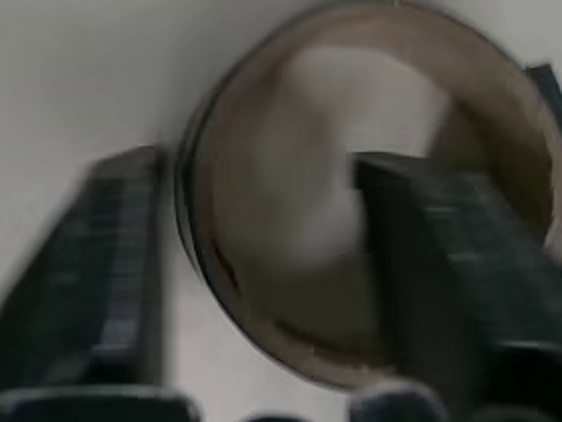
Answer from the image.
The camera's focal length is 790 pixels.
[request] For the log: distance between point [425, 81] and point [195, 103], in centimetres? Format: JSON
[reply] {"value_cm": 3.7}
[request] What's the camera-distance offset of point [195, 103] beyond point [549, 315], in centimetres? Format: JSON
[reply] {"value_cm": 3.0}
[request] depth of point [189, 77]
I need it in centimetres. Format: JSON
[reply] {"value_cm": 10.4}
